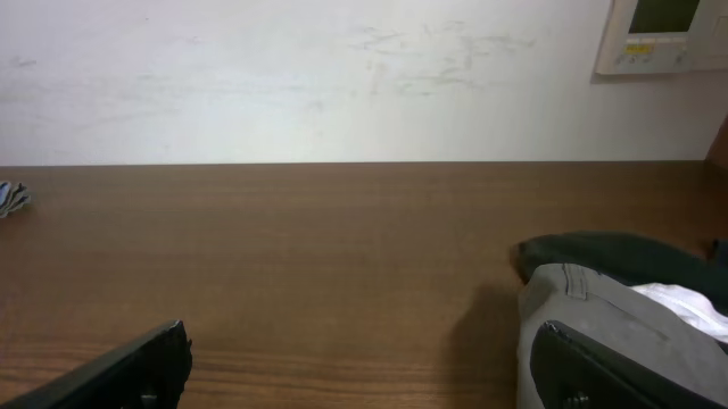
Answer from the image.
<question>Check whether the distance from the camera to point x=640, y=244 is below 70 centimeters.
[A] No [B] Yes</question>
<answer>B</answer>
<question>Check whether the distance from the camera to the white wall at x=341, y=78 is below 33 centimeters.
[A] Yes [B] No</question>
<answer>B</answer>
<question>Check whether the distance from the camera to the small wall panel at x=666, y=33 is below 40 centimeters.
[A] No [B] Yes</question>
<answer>A</answer>
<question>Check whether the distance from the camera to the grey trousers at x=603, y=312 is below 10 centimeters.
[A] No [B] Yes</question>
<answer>A</answer>
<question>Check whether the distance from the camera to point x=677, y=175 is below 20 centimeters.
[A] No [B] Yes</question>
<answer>A</answer>
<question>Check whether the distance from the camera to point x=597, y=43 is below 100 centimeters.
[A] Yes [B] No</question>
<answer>A</answer>
